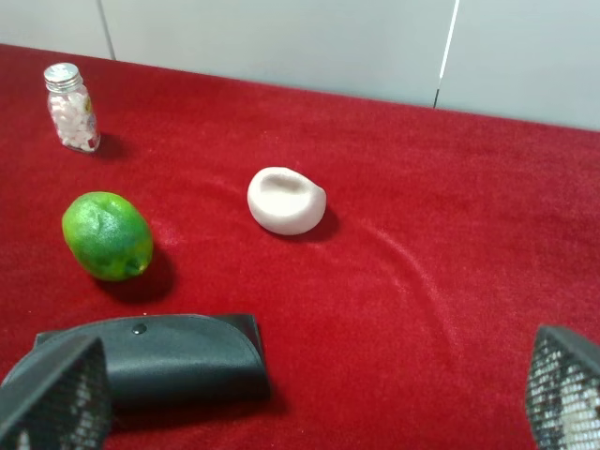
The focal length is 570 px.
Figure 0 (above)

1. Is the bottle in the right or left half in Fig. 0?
Left
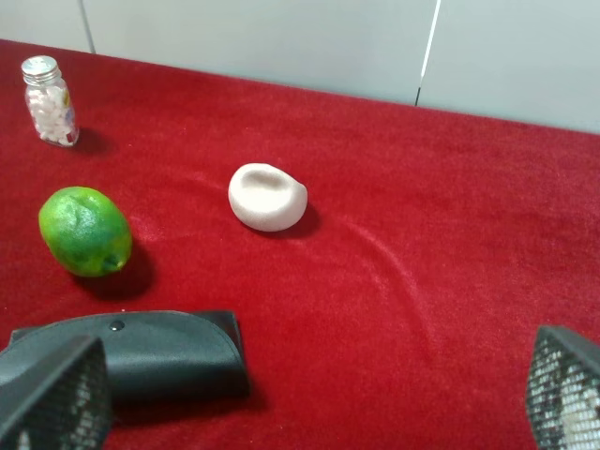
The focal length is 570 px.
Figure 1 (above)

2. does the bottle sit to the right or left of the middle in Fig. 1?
Left
